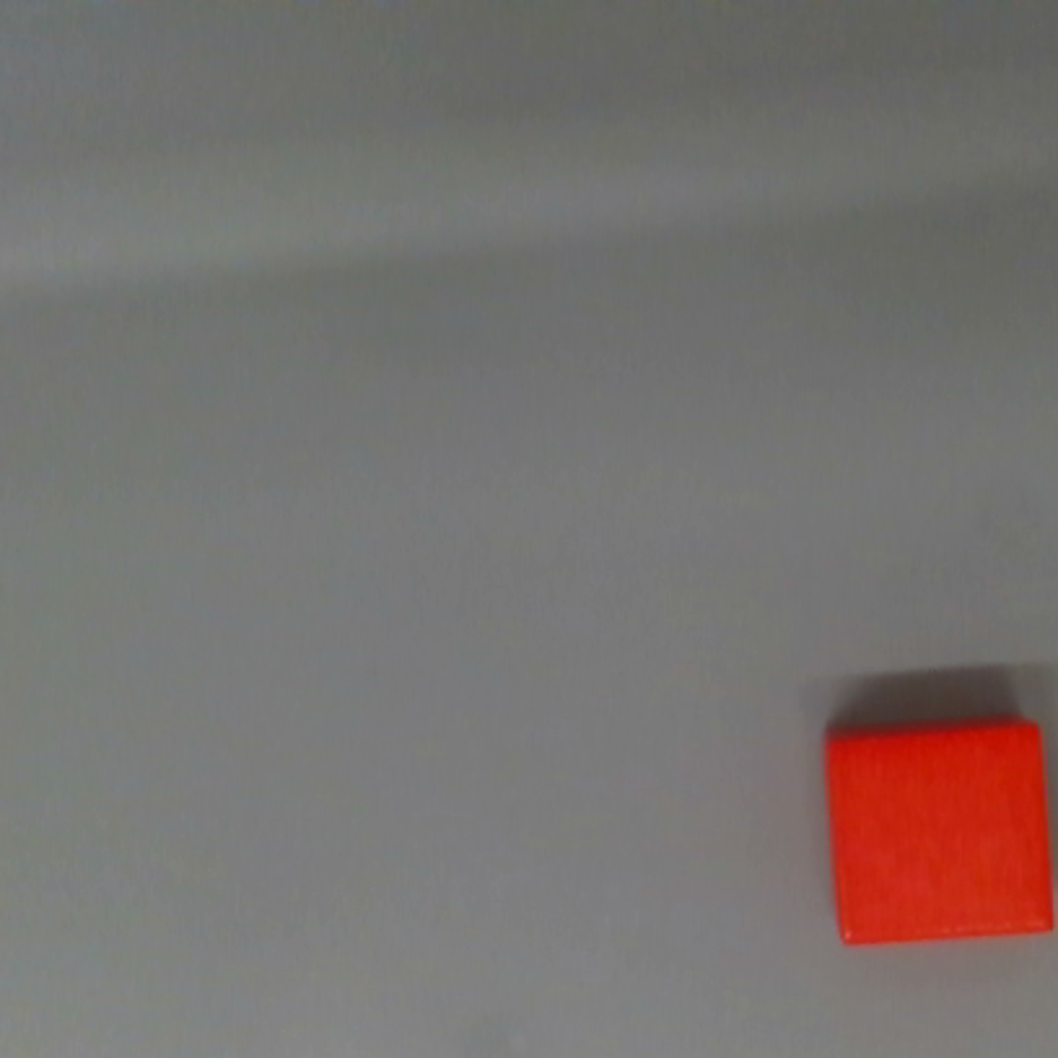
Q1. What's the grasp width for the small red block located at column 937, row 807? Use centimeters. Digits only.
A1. 4.4

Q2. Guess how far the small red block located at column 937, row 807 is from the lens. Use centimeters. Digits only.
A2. 33.2

